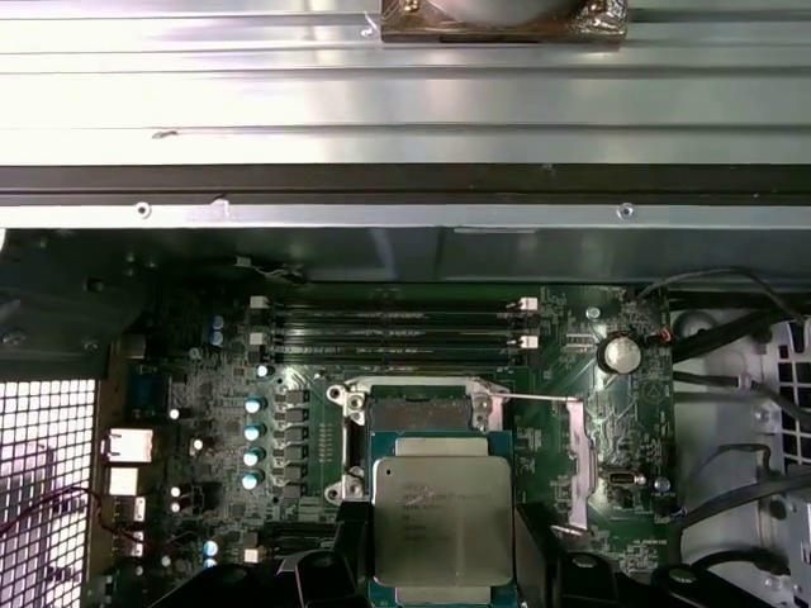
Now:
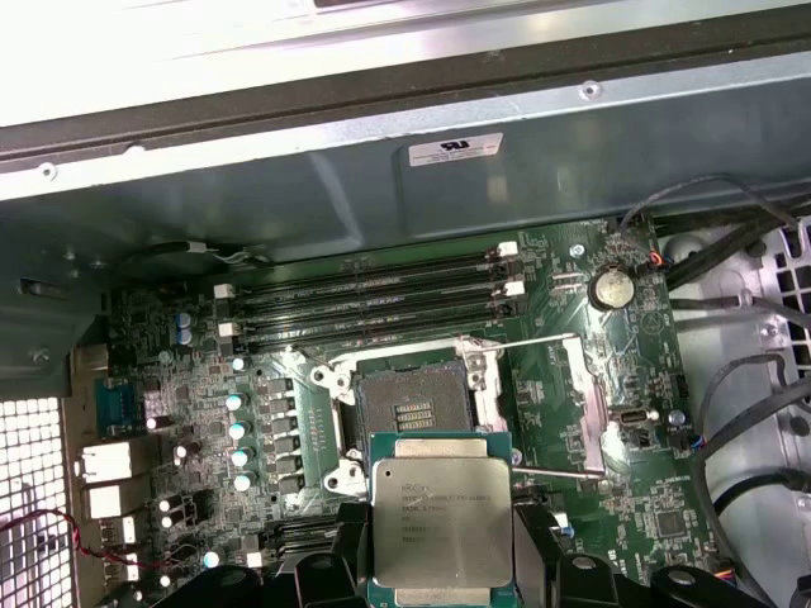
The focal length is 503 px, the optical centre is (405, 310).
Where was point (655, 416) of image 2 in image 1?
[642, 480]
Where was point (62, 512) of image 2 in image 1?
[85, 485]
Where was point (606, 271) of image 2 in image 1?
[617, 337]
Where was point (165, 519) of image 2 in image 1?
[174, 504]
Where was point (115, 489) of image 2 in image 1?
[134, 471]
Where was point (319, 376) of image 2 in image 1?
[335, 394]
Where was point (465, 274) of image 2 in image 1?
[485, 320]
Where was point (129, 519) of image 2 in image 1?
[142, 500]
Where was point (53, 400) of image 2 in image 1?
[92, 382]
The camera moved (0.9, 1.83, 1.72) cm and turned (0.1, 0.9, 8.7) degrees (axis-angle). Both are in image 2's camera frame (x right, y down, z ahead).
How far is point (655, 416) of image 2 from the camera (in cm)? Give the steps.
Match in image 1: (642, 480)
Lens distortion: small
With the camera's turn undone = (642, 480) rotated by (-0.1, -0.9, -8.7) degrees = (655, 443)
Shift in y = 443 - 416 = 27 px
Pixels from centre = 443 - 310 = 133 px
Depth = (focal length * move down - pixels from centre * move ahead) / shift = (503 * 1.83 - 133 * 1.72) / 27 = (920.49 - 228.76) / 27 = 691.73 / 27 = 25.6 cm
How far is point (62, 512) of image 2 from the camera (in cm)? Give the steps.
Match in image 1: (85, 485)
Lens distortion: small
With the camera's turn undone = (85, 485) rotated by (-0.1, -0.9, -8.7) degrees = (104, 535)
Shift in x = 104 - 62 = 42 px
Pixels from centre = 104 - 405 = -301 px
Depth = (focal length * move right - pixels from centre * move ahead) / shift = (503 * 0.9 - (-301) * 1.72) / 42 = (452.7 - (-517.72)) / 42 = 970.42 / 42 = 23.1 cm
